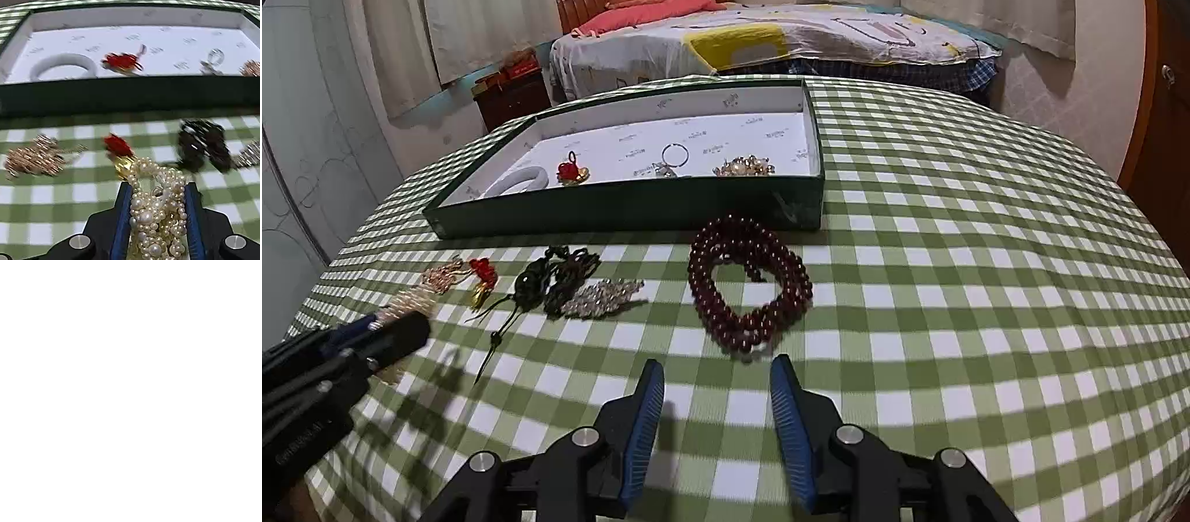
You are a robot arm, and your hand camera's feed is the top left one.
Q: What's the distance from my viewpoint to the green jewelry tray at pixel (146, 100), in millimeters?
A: Its depth is about 219 millimeters.
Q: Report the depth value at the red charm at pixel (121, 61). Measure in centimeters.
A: Its depth is about 26.9 centimeters.
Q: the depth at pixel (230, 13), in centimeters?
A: It's roughly 36.8 centimeters from the lens.
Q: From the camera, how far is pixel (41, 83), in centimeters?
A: Roughly 19.7 centimeters.
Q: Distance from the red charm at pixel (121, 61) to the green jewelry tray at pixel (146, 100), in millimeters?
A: 71 millimeters
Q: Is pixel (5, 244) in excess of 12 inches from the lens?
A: No
